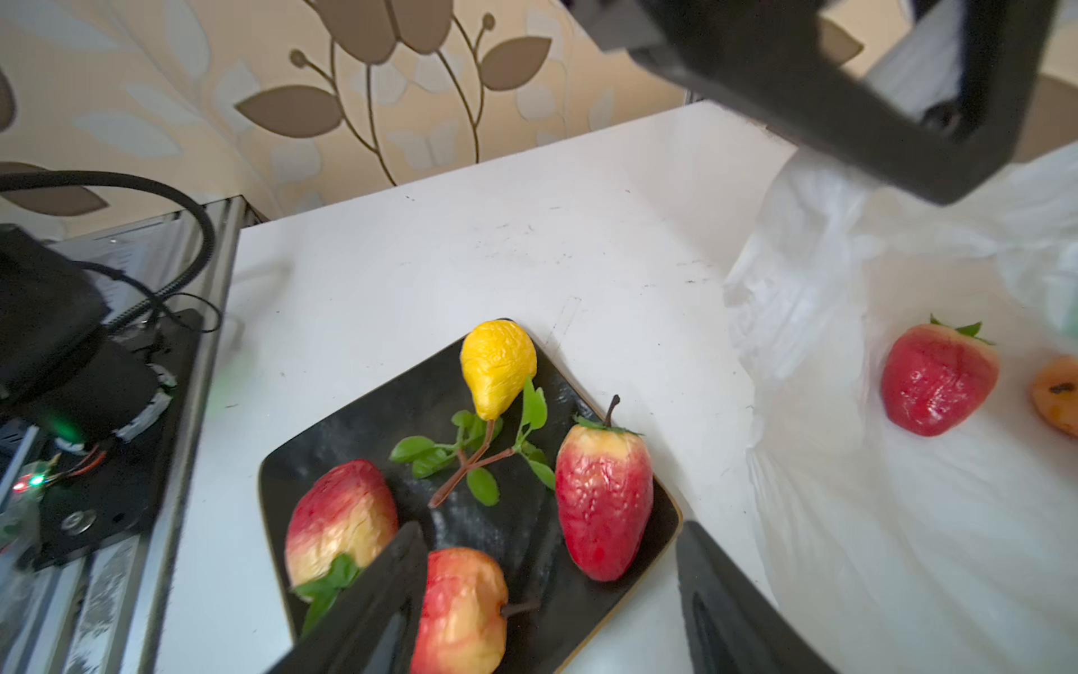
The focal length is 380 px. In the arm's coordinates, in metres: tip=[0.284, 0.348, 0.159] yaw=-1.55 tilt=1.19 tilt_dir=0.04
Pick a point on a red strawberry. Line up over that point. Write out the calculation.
Red strawberry: at (941, 370)
Where the gripper would land: (553, 617)
Gap right in the picture ≈ 0.252 m
Gap up in the picture ≈ 0.117 m
Picture right, in the arm's axes = (cos(yaw), sin(yaw)) = (cos(-1.55), sin(-1.55)) = (0.021, -1.000)
Picture up, in the arm's axes = (-sin(yaw), cos(yaw)) = (1.000, 0.021)
Move = gap right × picture right + gap up × picture up = 0.252 × (0.021, -1.000) + 0.117 × (1.000, 0.021) = (0.122, -0.250) m
Target = tip + move = (0.284, 0.348) + (0.122, -0.250) = (0.406, 0.098) m
Length of the move = √(0.122² + (-0.250)²) = 0.278 m
Lined up before moving (within 0.02 m)? 0.278 ≥ 0.02, so no
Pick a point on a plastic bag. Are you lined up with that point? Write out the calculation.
Plastic bag: at (918, 537)
Where the gripper would land: (553, 617)
Gap right in the picture ≈ 0.217 m
Gap up in the picture ≈ 0.035 m
Picture right, in the arm's axes = (cos(yaw), sin(yaw)) = (cos(-1.55), sin(-1.55)) = (0.021, -1.000)
Picture up, in the arm's axes = (-sin(yaw), cos(yaw)) = (1.000, 0.021)
Move = gap right × picture right + gap up × picture up = 0.217 × (0.021, -1.000) + 0.035 × (1.000, 0.021) = (0.040, -0.216) m
Target = tip + move = (0.284, 0.348) + (0.040, -0.216) = (0.324, 0.132) m
Length of the move = √(0.040² + (-0.216)²) = 0.220 m
Lined up (within 0.02 m)? 0.220 ≥ 0.02, so no
